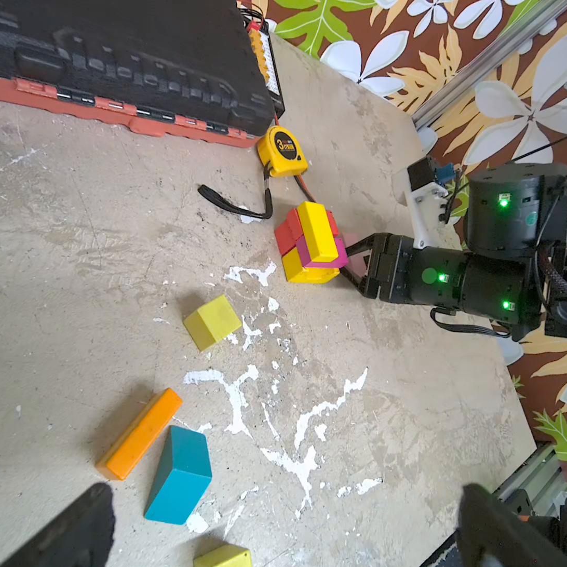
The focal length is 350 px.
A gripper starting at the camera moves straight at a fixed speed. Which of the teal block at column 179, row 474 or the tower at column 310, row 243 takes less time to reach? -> The teal block
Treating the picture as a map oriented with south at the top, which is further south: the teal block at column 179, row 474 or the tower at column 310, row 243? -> The tower
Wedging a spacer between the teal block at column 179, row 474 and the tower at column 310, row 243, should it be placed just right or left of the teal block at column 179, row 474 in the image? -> Right
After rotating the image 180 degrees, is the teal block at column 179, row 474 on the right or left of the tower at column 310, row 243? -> Right
